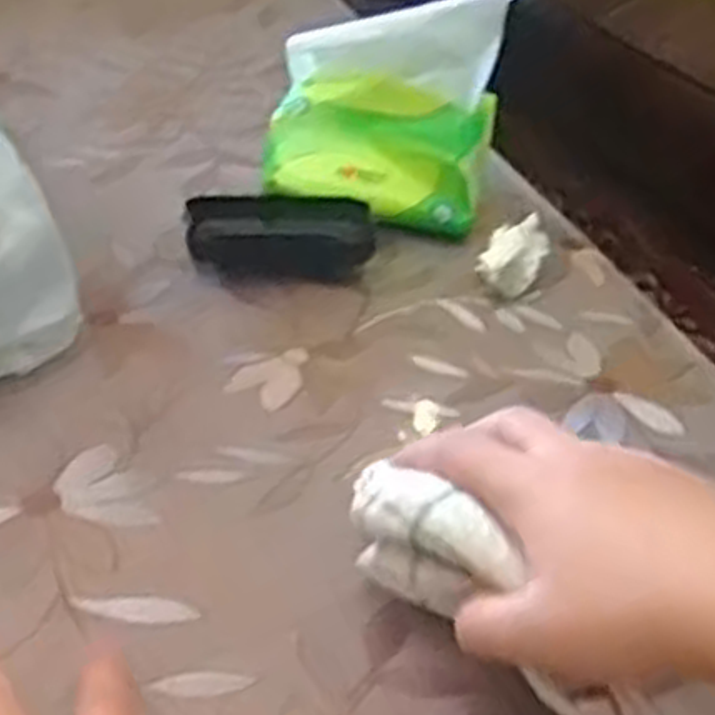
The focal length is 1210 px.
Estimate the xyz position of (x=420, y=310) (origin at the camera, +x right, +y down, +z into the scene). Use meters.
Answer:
(0.036, -0.027, 0.689)

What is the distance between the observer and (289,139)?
2.456 feet

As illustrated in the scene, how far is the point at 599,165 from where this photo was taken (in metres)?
1.413

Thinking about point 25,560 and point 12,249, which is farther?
point 12,249

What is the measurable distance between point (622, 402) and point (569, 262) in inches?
5.30

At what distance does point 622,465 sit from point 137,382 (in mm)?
272

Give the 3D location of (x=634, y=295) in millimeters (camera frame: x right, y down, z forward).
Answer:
(165, -37, 725)

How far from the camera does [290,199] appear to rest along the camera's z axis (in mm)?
735

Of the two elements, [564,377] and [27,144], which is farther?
[27,144]

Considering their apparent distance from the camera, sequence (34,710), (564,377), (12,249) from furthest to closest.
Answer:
(564,377) > (12,249) > (34,710)

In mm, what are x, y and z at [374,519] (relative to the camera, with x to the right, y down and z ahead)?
(7, 64, 484)

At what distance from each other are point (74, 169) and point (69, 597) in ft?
1.181

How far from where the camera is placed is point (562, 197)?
4.943 ft

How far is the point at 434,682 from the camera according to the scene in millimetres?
486

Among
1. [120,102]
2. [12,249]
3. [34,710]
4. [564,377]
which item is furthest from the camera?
[120,102]

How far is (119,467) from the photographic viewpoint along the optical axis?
0.566 metres

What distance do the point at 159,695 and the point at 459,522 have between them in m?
0.134

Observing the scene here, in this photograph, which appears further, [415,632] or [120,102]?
[120,102]

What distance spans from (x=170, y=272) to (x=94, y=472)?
17.0 cm

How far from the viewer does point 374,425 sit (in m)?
0.602

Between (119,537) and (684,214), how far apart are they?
0.919 m

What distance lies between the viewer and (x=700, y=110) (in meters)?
1.244

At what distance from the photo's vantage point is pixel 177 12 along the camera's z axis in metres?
0.992
